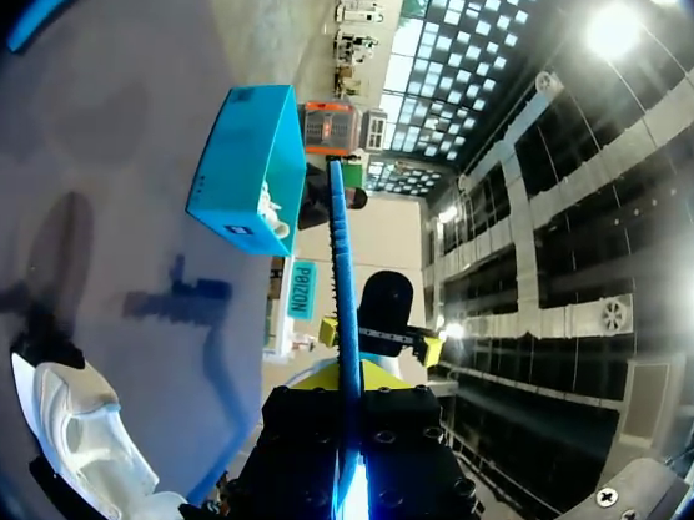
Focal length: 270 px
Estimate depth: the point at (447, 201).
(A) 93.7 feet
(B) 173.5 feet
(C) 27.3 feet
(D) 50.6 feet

C

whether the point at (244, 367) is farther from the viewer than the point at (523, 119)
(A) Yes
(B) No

B

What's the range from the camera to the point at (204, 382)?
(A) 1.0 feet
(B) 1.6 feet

B

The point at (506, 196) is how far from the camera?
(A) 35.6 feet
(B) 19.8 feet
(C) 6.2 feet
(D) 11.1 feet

B

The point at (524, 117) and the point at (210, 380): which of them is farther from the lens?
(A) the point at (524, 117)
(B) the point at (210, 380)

A

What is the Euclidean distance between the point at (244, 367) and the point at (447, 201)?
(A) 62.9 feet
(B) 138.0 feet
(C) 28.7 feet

C

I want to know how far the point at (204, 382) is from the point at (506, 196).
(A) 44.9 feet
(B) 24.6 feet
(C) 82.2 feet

B

